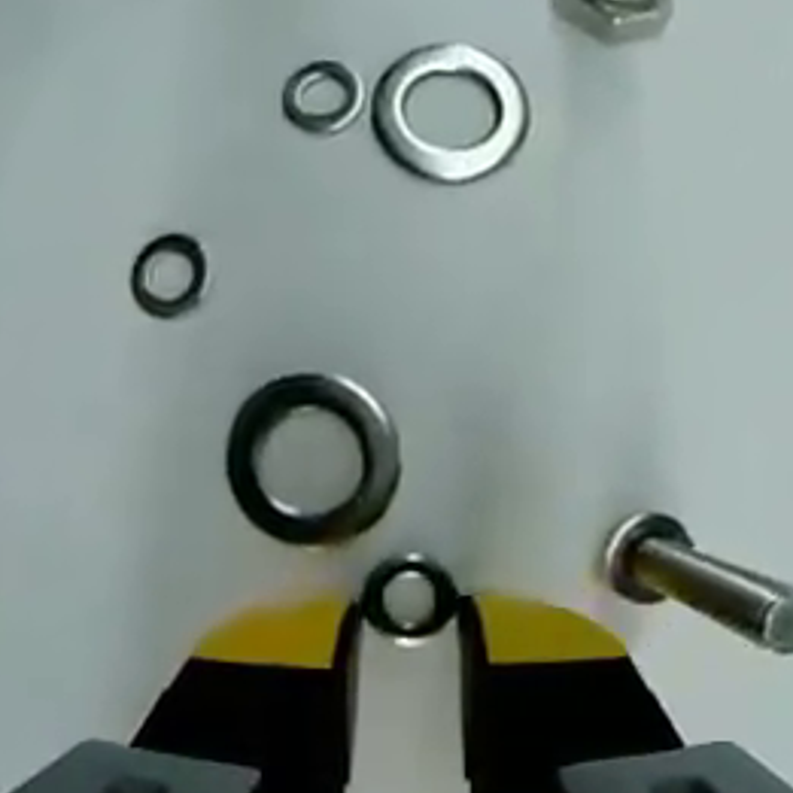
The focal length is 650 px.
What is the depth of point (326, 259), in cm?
13.7
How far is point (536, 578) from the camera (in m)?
0.122
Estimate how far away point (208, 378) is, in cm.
13.4
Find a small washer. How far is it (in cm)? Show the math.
Position in the image: (308, 120)
Opposite edges: (284, 98), (363, 98)
Size in pixels = 363 - 284 = 79 px
True size: about 1.9 cm
Depth = focal length * true size / size in pixels = 650 * 1.9 / 79 = 15.6 cm
